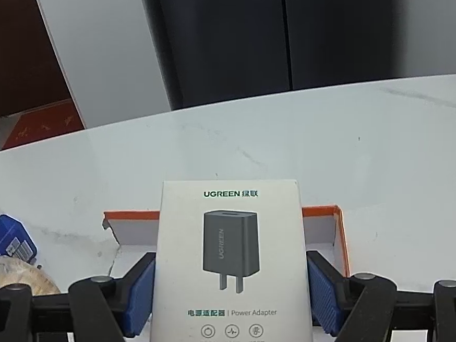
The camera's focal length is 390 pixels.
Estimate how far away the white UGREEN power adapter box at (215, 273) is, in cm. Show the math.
Real size ≈ 5.0 cm
Opposite edges: (155, 274), (307, 272)
Size in pixels = √((307 - 155)² + (274 - 272)²) = 152 px
Distance = focal length × real size / size in pixels = 390 × 5.0 / 152 = 12.8 cm
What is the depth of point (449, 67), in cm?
105.6
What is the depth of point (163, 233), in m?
0.134
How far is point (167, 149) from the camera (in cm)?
52.8
